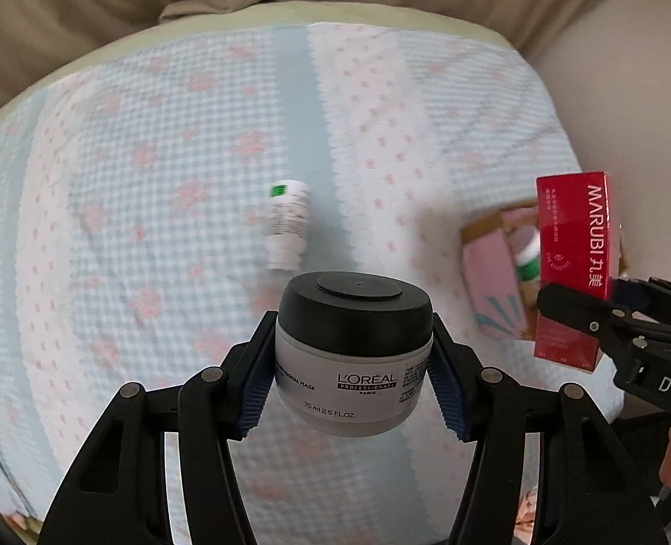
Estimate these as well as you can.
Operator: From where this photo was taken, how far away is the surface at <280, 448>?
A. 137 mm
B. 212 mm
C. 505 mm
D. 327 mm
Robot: D. 327 mm
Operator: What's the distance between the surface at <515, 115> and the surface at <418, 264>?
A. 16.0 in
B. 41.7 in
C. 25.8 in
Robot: A. 16.0 in
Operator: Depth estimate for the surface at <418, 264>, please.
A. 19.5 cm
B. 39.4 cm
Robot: B. 39.4 cm
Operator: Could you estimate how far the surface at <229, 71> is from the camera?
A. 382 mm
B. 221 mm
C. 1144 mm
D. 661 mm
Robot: A. 382 mm
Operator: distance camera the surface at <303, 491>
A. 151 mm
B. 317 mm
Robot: B. 317 mm
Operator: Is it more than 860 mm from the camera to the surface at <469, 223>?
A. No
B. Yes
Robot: A. No
